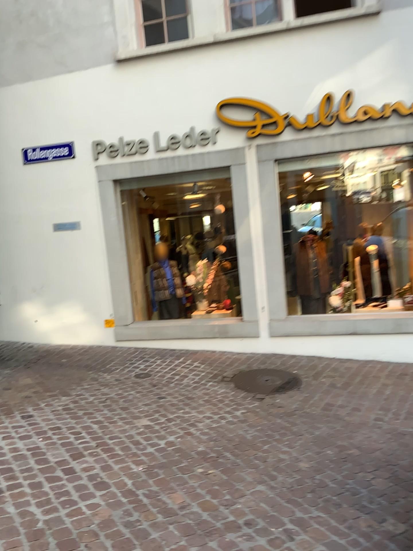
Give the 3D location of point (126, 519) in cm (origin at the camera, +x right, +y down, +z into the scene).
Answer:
(-41, 125, 233)

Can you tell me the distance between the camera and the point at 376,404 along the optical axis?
403cm

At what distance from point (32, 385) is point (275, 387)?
7.77 feet

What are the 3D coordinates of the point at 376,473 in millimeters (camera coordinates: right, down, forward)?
(1054, 1244, 2852)

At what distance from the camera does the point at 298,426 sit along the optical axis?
11.7 ft

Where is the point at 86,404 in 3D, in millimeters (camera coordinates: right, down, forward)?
(-1045, 1126, 3943)

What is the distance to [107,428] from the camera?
3.45 metres

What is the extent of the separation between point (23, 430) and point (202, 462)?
1378 mm

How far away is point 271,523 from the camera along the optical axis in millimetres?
2328

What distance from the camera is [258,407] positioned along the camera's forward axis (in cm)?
401

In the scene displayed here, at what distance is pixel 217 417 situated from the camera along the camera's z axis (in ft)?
12.3

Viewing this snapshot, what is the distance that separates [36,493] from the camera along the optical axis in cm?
253

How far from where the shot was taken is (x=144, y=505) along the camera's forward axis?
244cm

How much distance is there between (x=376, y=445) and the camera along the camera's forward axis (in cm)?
325
